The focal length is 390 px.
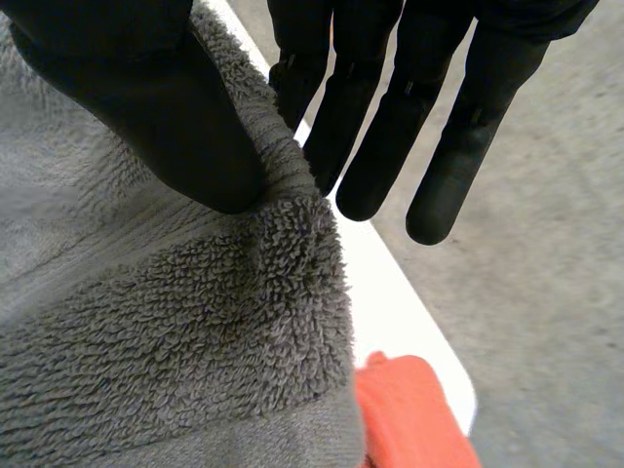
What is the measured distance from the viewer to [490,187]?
58.1cm

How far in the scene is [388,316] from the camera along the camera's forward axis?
0.56 m

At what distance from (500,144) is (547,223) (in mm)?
133

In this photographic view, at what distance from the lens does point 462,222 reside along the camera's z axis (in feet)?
2.01

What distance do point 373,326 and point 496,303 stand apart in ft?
0.75

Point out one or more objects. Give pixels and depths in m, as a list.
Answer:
- orange cloth [414, 414]: 0.356 m

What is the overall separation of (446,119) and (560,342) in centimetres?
37.9

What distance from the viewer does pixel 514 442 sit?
0.63 m

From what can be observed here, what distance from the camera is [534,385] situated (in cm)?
60.0

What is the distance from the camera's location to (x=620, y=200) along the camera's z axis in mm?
501

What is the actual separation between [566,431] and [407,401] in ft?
1.35

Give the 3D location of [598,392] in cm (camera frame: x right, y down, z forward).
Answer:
(42.3, 23.6, 55.6)

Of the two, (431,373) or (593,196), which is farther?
(593,196)

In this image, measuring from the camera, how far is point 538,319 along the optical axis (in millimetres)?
579

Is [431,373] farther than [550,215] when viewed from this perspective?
No

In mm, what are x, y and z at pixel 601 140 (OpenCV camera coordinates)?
(385, -118, 500)

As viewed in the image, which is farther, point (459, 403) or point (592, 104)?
point (459, 403)

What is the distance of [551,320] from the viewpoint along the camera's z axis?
571mm
